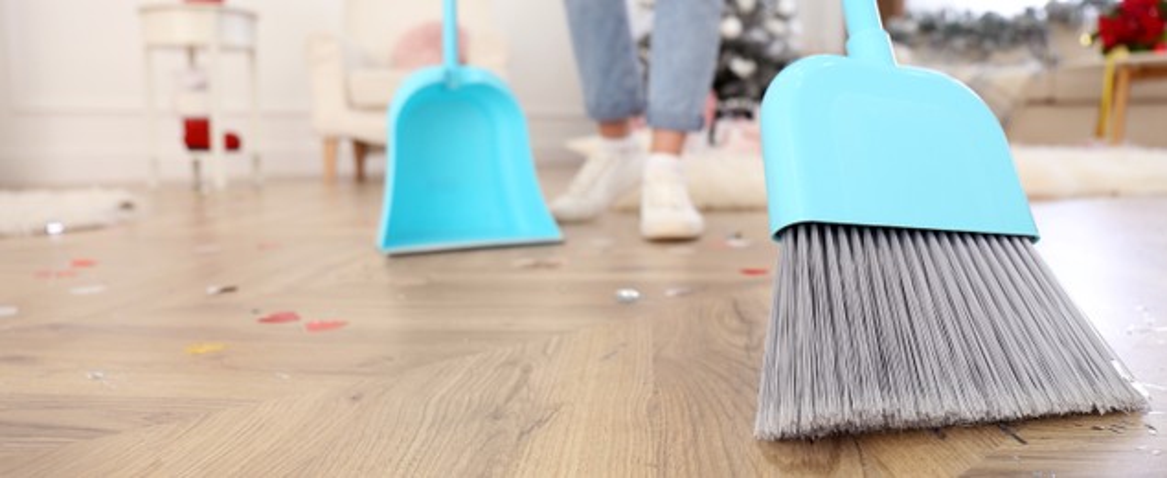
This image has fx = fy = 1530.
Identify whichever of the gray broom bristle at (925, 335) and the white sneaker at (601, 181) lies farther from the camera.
The white sneaker.
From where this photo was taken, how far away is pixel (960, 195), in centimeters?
I'd estimate 125.8 cm.
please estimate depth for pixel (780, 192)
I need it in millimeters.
1223 mm or so.
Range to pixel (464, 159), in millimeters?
The depth is 2107 mm.
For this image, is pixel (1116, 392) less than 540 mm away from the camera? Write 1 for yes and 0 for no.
0
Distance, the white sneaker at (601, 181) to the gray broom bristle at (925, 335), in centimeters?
Looks like 123.2 cm.
